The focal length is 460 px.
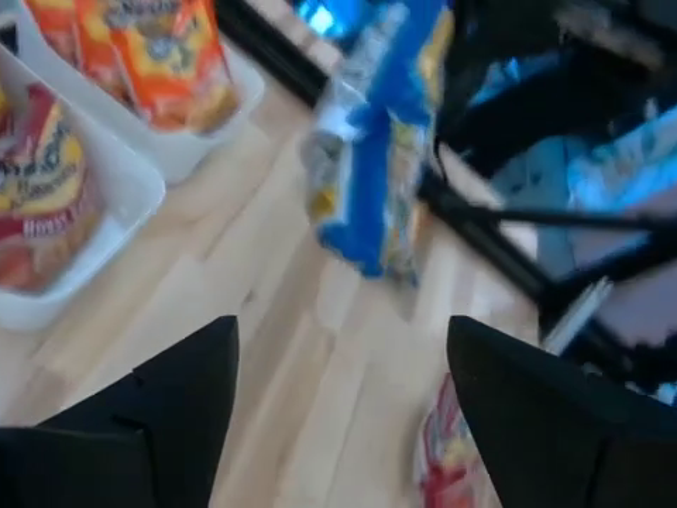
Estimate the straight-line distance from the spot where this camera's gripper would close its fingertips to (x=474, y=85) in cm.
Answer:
20.2

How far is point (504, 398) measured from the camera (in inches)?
3.30

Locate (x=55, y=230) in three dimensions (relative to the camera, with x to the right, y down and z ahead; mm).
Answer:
(-188, -16, 288)

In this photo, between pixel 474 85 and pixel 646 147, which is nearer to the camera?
pixel 474 85

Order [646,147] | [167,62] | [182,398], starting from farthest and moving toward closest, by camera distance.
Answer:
[646,147], [167,62], [182,398]

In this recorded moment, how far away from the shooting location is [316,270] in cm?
50.2

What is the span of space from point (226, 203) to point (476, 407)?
0.409 m

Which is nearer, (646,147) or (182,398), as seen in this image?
(182,398)

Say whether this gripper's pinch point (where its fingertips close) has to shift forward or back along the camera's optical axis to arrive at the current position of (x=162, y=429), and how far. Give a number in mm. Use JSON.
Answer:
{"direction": "back", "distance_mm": 49}

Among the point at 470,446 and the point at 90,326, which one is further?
the point at 470,446

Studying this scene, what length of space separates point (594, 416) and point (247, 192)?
458 mm

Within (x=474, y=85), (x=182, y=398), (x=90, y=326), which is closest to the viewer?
(x=182, y=398)

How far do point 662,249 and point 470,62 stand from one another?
1.840 feet

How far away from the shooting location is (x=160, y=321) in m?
0.365

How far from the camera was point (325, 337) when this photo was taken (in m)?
0.465

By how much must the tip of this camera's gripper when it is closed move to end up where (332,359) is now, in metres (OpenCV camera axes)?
(-0.009, 0.085, 0.349)

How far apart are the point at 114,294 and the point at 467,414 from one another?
327 millimetres

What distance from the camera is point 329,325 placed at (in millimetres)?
477

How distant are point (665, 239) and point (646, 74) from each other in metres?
0.496

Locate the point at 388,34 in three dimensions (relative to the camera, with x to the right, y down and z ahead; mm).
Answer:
(20, -90, 189)

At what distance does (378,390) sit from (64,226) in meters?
0.333

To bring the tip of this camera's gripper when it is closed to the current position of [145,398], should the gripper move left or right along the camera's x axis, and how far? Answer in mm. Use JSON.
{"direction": "left", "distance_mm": 29}

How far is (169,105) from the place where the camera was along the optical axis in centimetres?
38.2

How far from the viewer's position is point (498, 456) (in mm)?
87

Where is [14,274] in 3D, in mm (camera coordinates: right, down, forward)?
(-205, 13, 271)

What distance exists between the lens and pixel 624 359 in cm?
82.6

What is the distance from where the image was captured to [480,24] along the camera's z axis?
0.744 ft
